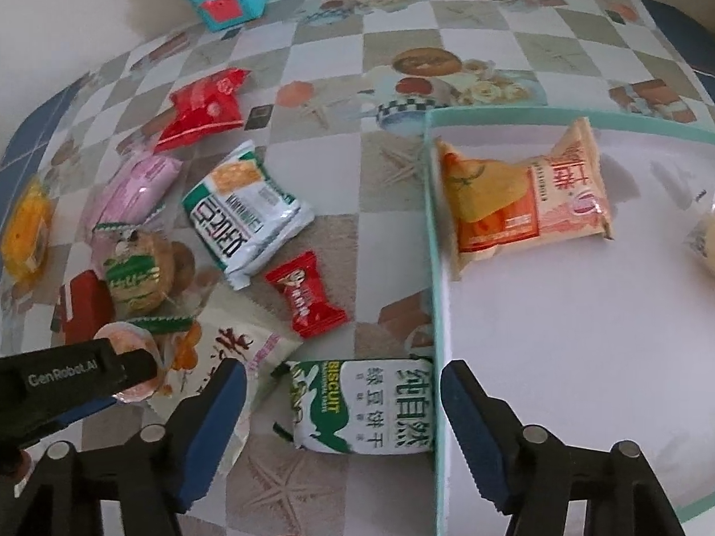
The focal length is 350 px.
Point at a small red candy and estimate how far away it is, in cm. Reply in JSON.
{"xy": [297, 278], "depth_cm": 17.4}
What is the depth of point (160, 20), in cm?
34.9
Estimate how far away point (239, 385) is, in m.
0.103
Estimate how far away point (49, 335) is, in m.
0.225
